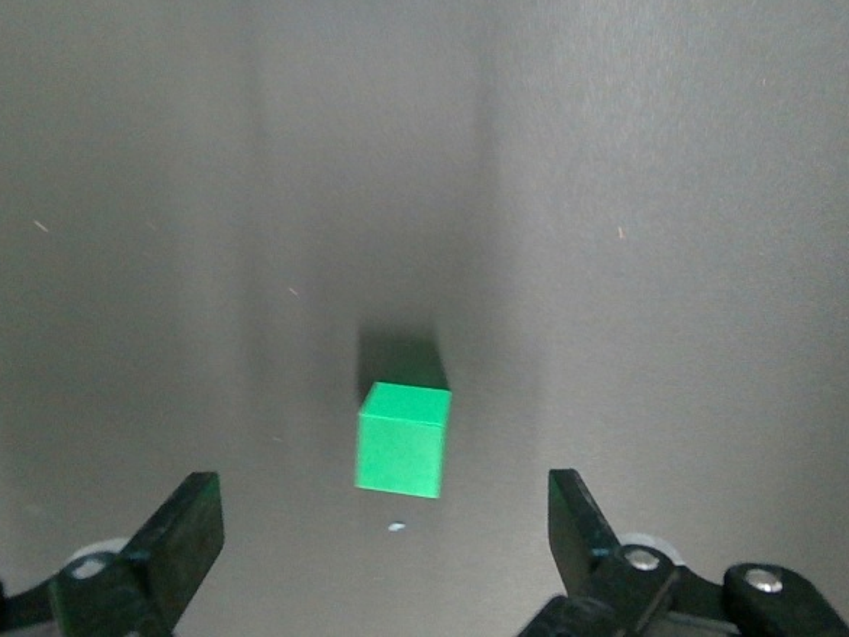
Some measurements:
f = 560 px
Operator: Check the distance from my fingertips to the green cube.
Robot: 2.5 inches
